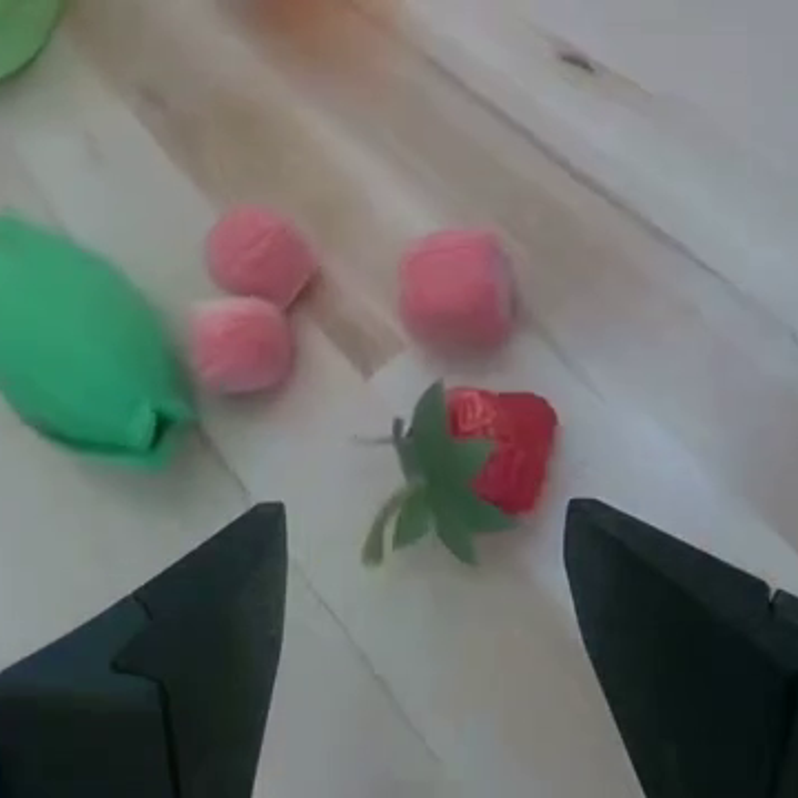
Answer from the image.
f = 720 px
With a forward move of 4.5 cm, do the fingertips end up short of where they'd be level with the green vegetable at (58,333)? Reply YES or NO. YES
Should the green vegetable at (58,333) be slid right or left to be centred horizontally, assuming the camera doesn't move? right
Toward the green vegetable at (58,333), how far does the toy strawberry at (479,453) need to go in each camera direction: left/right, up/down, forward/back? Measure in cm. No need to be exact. 10 to the left, 3 up, 4 forward
